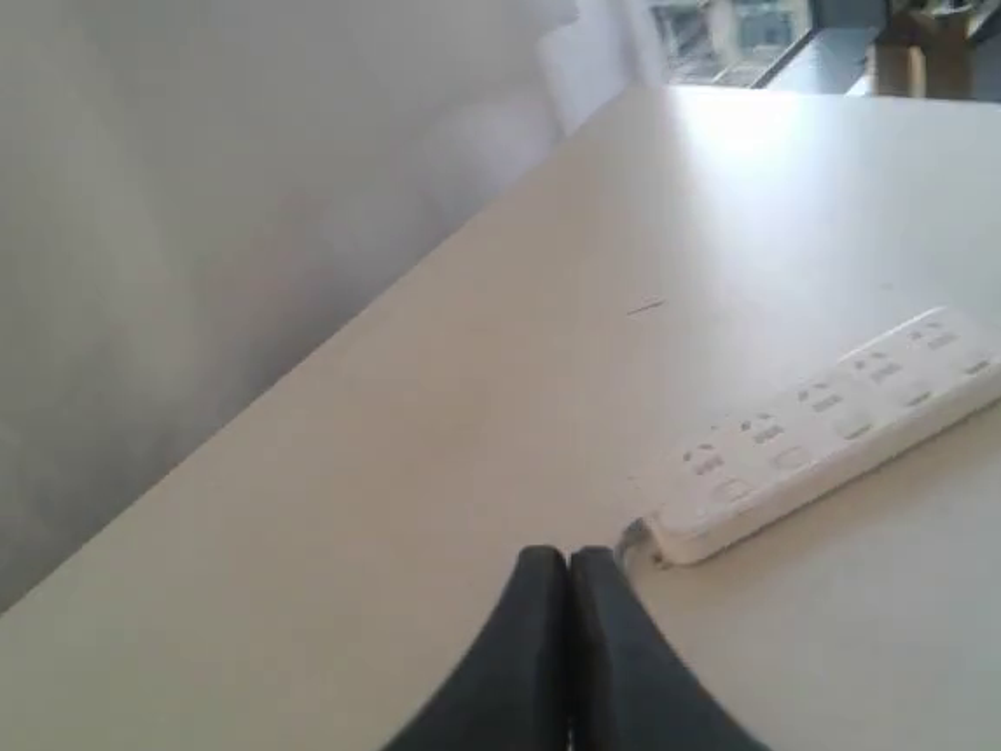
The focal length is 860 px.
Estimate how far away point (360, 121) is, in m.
0.784
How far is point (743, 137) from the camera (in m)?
0.821
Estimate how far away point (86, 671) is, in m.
0.560
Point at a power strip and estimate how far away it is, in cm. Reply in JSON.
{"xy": [835, 428], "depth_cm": 48.9}
